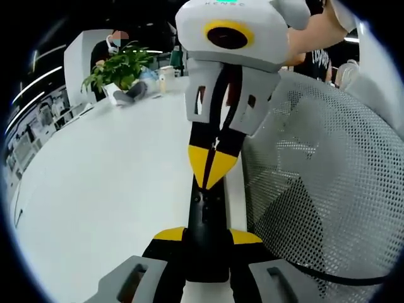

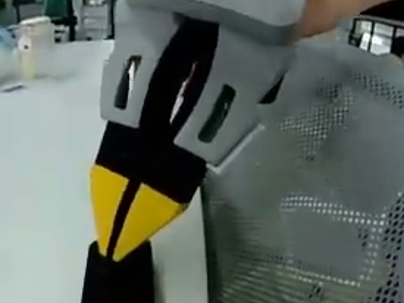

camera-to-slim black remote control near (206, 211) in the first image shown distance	0.130m.
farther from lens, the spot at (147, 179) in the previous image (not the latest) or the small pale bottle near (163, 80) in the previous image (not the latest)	The small pale bottle near (163, 80) in the previous image (not the latest).
